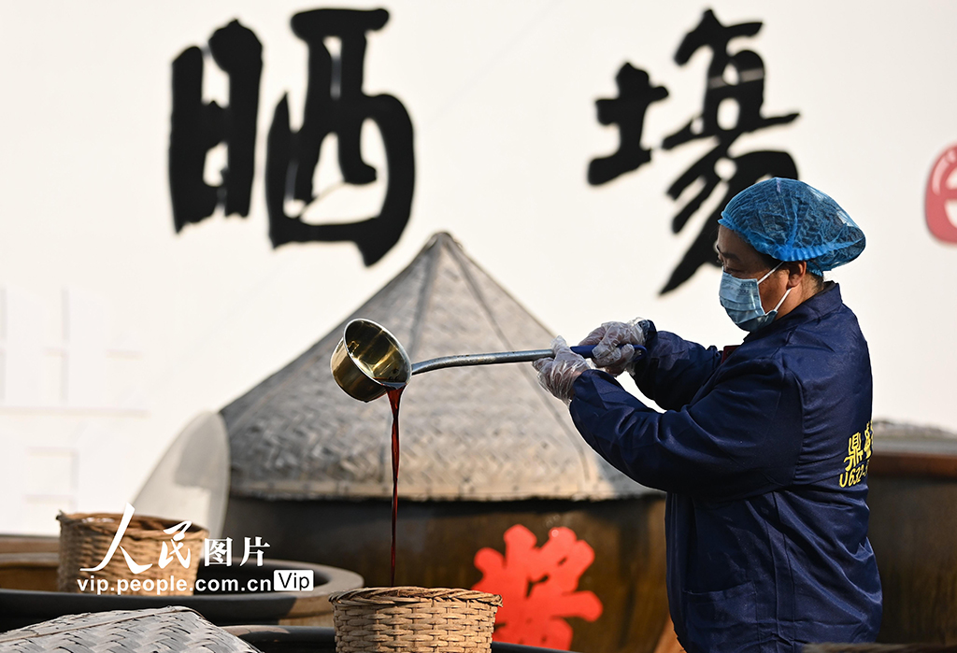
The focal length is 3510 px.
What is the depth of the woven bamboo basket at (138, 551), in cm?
846.6
